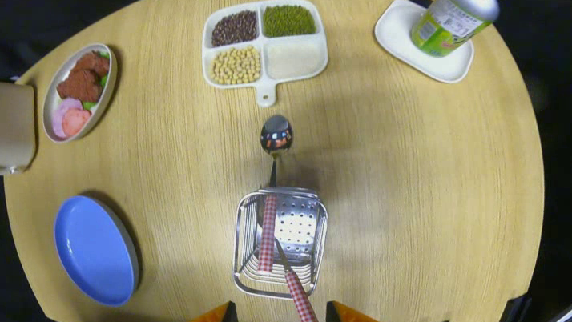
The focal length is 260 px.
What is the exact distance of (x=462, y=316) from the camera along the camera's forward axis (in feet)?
0.846

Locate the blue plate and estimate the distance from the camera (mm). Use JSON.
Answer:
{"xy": [95, 249], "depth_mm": 325}

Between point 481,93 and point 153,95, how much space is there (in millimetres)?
443

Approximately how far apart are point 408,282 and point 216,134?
0.324 meters

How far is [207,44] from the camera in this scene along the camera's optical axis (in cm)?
31.1

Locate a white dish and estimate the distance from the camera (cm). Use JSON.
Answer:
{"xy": [404, 37], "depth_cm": 29.3}

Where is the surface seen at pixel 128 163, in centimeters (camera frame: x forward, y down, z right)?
(32.9, -0.4, -22.4)

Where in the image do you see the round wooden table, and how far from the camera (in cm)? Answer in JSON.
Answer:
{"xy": [420, 185], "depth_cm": 28.1}

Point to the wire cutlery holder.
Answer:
[285, 238]

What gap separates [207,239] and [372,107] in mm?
274

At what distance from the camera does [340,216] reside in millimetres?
291

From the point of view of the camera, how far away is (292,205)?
0.273 metres

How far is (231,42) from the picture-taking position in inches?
12.29

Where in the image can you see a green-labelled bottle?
(453,17)

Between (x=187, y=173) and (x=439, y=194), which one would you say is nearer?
(x=439, y=194)

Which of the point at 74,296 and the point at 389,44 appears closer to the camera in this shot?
the point at 389,44

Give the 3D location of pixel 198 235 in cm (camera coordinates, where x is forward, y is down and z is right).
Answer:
(31.0, 10.7, -11.3)

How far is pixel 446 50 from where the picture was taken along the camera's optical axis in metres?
0.257

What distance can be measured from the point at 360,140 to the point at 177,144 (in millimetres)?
225

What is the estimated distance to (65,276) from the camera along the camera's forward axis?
343 millimetres

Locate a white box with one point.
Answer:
[2, 129]

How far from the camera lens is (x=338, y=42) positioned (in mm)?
302
